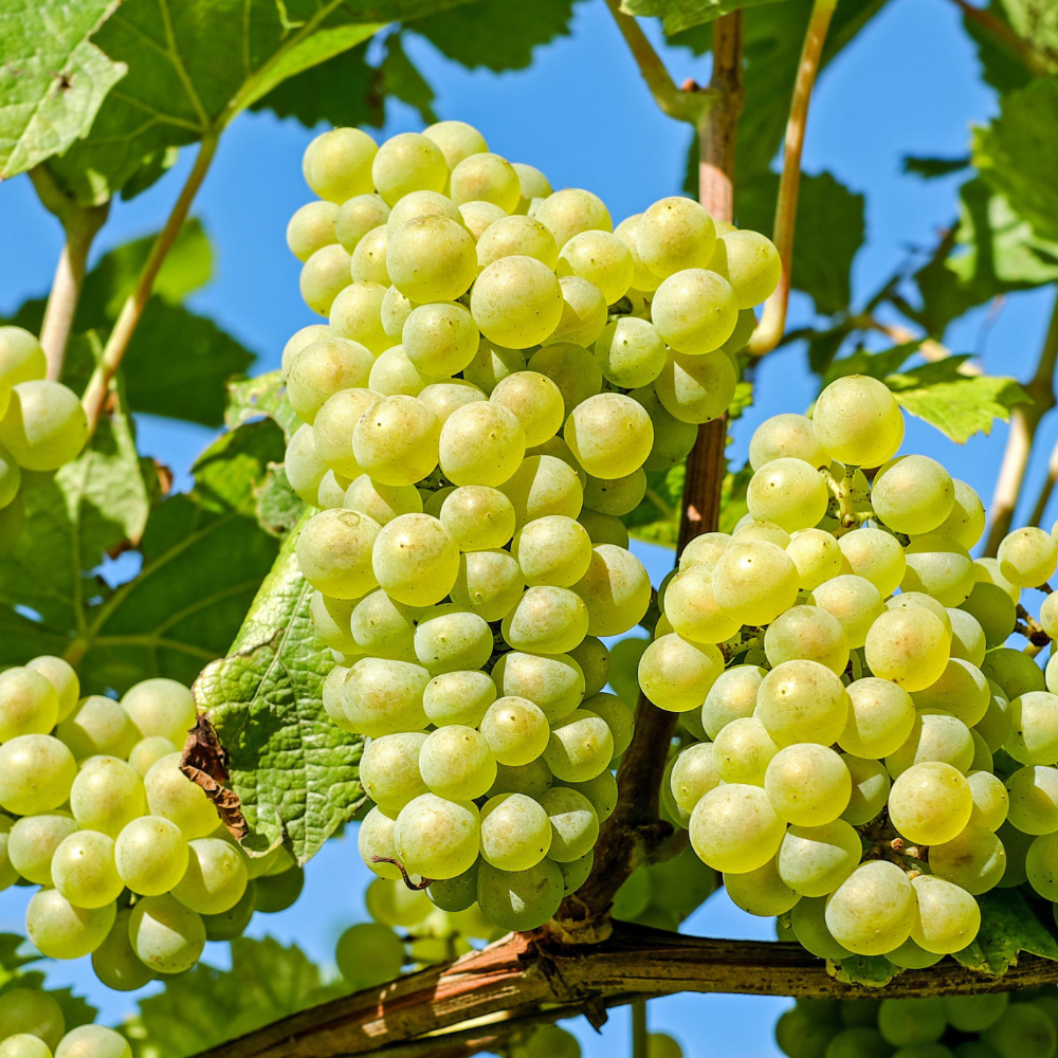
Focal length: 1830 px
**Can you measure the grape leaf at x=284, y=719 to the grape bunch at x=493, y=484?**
Approx. 8.0 centimetres

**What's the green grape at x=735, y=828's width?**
Approx. 1.6 centimetres

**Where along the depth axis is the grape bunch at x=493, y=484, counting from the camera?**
Approx. 32.2 centimetres

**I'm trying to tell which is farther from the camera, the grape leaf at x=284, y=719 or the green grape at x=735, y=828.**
The grape leaf

